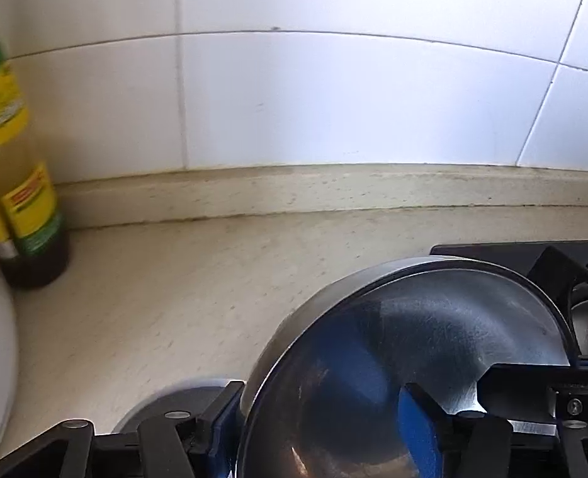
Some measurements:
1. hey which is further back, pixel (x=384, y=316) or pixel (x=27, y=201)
pixel (x=27, y=201)
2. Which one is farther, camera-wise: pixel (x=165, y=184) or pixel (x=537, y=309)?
pixel (x=165, y=184)
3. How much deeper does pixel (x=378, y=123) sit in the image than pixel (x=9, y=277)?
64 mm
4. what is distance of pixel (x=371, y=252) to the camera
404 mm
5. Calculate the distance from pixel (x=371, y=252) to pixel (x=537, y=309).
277 mm
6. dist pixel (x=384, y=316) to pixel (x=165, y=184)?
290 mm
